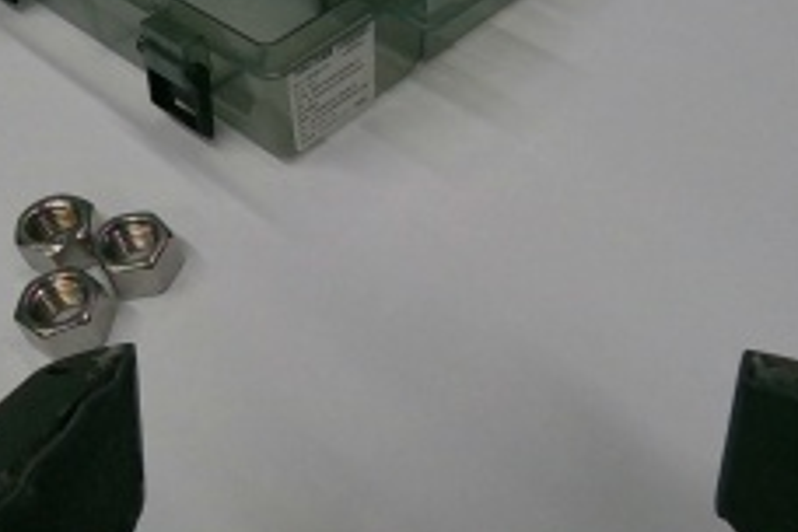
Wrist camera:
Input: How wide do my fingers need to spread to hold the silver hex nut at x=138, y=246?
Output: Approximately 2.0 cm
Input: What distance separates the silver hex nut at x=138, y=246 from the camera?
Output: Approximately 21.6 cm
